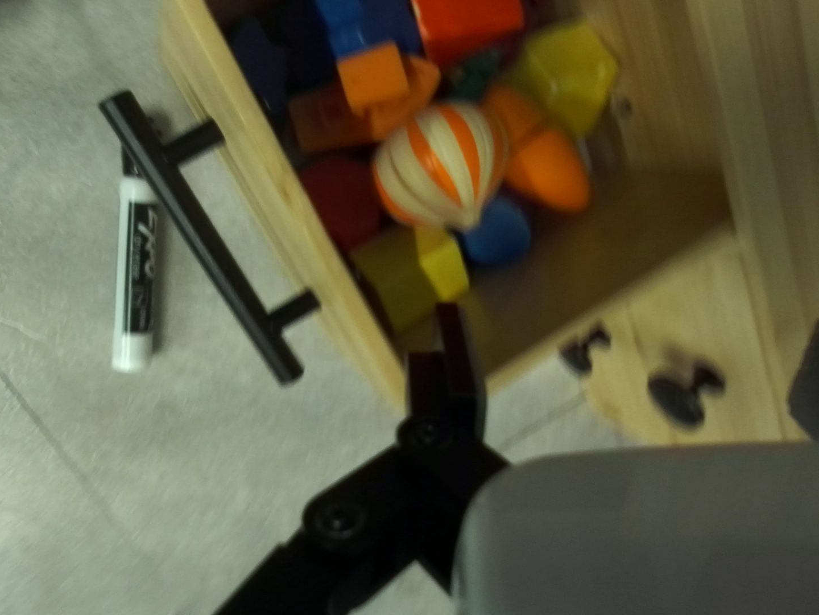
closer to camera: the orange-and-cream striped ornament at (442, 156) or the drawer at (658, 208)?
the orange-and-cream striped ornament
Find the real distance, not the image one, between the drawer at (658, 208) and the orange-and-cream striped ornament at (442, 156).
4.1 in
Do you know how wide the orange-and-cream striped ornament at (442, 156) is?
2.0 in
